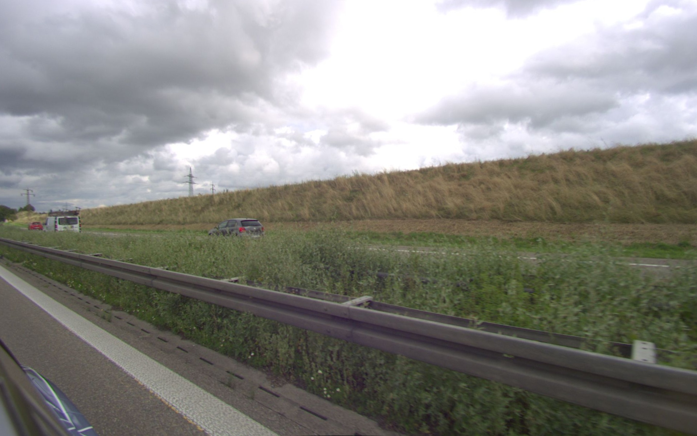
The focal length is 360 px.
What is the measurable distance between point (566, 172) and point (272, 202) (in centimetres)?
2802

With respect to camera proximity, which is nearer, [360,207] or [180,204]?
[360,207]

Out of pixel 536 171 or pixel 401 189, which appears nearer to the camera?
pixel 536 171

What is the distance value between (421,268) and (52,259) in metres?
10.5

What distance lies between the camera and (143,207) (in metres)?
69.9

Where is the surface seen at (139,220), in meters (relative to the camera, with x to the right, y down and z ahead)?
(-33.99, 0.58, 60.62)

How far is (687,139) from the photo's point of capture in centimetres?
2056

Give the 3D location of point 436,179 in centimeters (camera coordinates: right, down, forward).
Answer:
(718, -279, 2791)

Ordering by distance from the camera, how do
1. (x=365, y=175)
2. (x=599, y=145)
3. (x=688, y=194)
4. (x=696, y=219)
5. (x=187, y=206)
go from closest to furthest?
(x=696, y=219)
(x=688, y=194)
(x=599, y=145)
(x=365, y=175)
(x=187, y=206)

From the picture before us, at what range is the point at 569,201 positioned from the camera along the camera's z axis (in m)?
19.9

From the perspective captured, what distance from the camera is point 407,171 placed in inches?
1260

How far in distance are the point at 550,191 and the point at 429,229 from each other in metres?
7.27

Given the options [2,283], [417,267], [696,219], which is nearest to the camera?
[417,267]

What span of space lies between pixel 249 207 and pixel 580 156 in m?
32.1

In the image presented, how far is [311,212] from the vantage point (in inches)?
1309

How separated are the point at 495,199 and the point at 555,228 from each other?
4582mm

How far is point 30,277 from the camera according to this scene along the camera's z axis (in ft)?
34.2

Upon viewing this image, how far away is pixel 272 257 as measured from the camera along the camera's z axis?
22.6 feet

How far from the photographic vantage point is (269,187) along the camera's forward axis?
46155mm

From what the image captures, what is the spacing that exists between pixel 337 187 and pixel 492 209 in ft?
55.5

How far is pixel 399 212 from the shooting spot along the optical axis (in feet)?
86.7

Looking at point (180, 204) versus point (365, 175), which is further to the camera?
point (180, 204)

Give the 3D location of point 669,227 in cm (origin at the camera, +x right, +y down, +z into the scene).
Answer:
(1450, 45, 1611)
